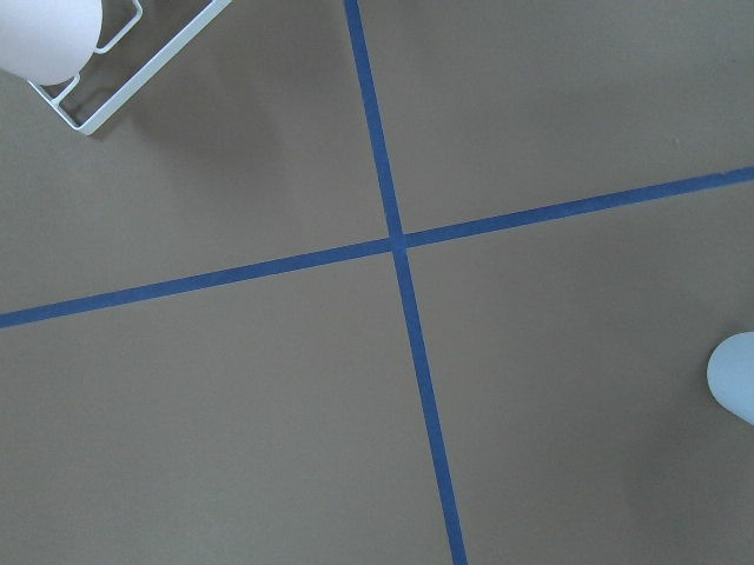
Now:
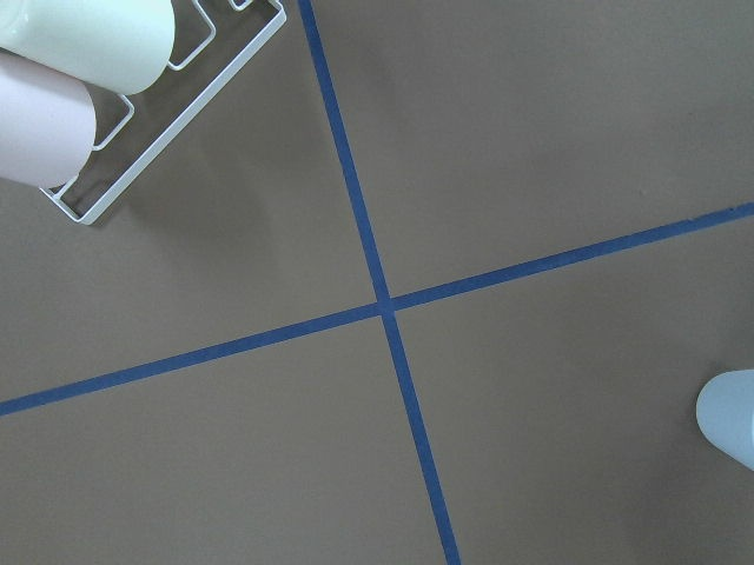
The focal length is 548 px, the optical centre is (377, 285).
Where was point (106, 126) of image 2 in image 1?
[111, 27]
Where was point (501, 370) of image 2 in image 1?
[512, 316]
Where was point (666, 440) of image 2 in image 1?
[673, 398]
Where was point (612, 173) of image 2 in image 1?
[646, 118]
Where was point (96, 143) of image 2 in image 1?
[99, 45]
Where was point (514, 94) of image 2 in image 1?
[550, 25]
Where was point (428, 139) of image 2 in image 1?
[455, 67]
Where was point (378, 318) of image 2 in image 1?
[389, 254]
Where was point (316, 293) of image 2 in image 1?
[326, 224]
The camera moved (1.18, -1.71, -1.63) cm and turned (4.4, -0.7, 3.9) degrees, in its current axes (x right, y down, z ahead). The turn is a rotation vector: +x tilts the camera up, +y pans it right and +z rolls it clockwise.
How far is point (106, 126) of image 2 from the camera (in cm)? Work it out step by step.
Match in image 1: (111, 27)
Lens distortion: small
With the camera's turn undone = (111, 27) rotated by (-4.4, 0.7, -3.9) degrees = (112, 96)
Shift in y = 96 − 126 = -30 px
Pixels from centre = 96 − 285 = -189 px
Depth = (focal length × move down − pixels from centre × move ahead) / shift = (548 × (-1.71) − (-189) × (-1.63)) / (-30) = (-937.08 − 308.07) / (-30) = -1245.15 / (-30) = 41.5 cm
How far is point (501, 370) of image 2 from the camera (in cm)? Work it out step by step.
Match in image 1: (512, 316)
Lens distortion: small
With the camera's turn undone = (512, 316) rotated by (-4.4, 0.7, -3.9) degrees = (523, 349)
Shift in x = 523 − 501 = 22 px
Pixels from centre = 523 − 377 = 146 px
Depth = (focal length × move right − pixels from centre × move ahead) / shift = (548 × 1.18 − 146 × (-1.63)) / 22 = (646.64 − (-237.98)) / 22 = 884.62 / 22 = 40.2 cm
